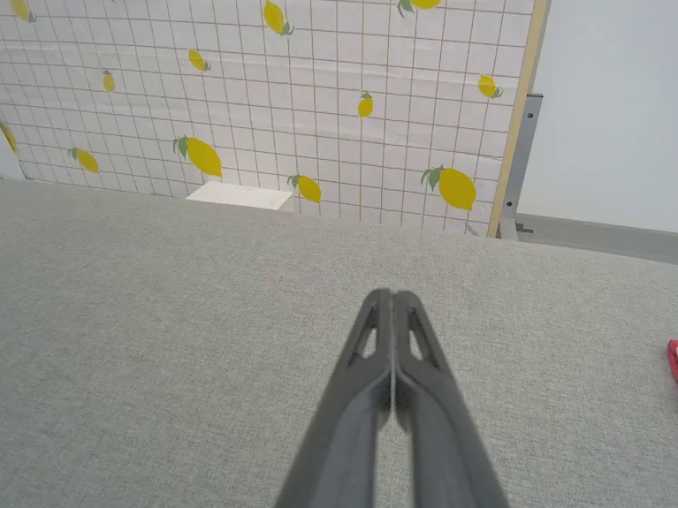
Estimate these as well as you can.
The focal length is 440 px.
Query: From where this photo was taken, how far away is the spot at 190,365, in centimeters?
Result: 29.4 cm
Query: From the camera, how far is the spot at 3,283, in centimeters?
Result: 37.4 cm
Query: I want to know how far the spot at 518,52 is from the camera. In centimeters, please.
Result: 75.0 cm
Query: Compute the depth of the spot at 62,366 in camera coordinates. In centimeters, please.
Result: 29.6 cm
Query: How far away does the spot at 83,332 sit from the point where this was shot, in centimeters?
Result: 32.1 cm
